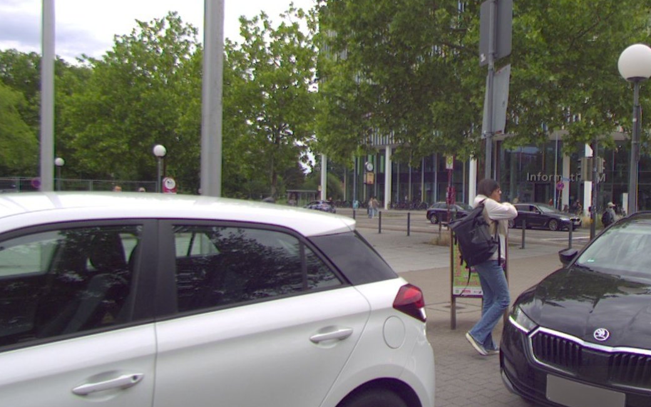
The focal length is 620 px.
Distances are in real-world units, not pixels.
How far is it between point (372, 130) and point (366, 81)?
11.1 feet

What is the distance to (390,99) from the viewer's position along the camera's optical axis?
59.2 feet

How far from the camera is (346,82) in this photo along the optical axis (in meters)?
17.9

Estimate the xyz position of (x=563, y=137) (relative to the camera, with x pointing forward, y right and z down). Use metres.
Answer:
(14.69, 5.84, -1.56)

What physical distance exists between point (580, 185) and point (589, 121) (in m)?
55.2

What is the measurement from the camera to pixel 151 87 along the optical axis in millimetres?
38918

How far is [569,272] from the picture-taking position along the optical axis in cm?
459

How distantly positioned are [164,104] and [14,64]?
28.9m

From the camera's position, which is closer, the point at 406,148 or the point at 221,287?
the point at 221,287

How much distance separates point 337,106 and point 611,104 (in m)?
8.70

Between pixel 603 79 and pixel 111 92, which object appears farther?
pixel 111 92

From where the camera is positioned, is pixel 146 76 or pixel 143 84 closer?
pixel 143 84

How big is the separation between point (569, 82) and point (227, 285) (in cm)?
1416

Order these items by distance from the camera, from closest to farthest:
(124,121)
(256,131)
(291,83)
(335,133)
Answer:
(335,133) → (256,131) → (291,83) → (124,121)

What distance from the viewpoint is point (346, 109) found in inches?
702

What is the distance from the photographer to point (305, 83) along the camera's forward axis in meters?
26.7

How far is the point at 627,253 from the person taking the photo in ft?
18.9

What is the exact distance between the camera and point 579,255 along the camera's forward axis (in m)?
5.11

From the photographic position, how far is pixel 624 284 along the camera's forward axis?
4.08 m

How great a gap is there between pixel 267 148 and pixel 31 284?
86.1 ft

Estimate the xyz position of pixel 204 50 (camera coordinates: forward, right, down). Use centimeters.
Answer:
(509, -94, -117)

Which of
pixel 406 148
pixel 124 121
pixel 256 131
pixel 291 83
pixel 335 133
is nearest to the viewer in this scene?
pixel 335 133

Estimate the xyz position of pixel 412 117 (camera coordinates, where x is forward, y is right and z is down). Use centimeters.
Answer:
(1821, 259, -244)
